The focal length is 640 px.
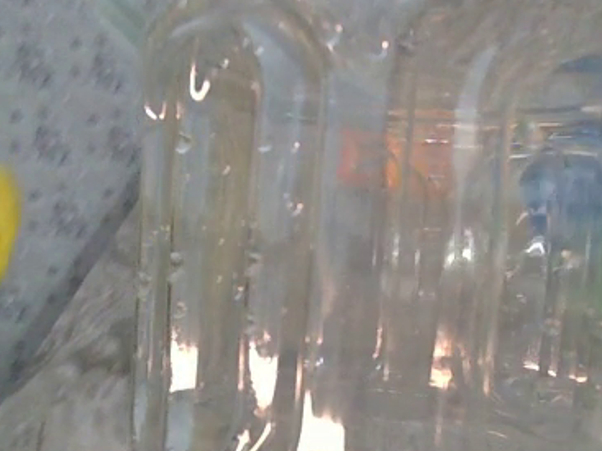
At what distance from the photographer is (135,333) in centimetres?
58.1

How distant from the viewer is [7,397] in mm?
667

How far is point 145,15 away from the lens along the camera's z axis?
82.1cm

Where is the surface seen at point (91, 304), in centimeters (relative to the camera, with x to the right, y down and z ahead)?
(-21.5, 8.3, 68.0)

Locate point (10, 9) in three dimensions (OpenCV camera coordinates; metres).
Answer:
(-0.310, -0.231, 0.749)

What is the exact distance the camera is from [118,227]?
79.1 centimetres

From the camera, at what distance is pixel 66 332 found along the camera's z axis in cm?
67.7

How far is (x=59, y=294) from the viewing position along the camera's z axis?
77.7 centimetres

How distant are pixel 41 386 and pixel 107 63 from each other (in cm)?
39.8

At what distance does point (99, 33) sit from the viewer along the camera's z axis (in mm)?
816

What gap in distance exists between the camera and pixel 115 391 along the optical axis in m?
0.55

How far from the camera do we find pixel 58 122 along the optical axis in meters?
0.78

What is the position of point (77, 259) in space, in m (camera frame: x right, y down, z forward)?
(-0.264, 0.043, 0.793)
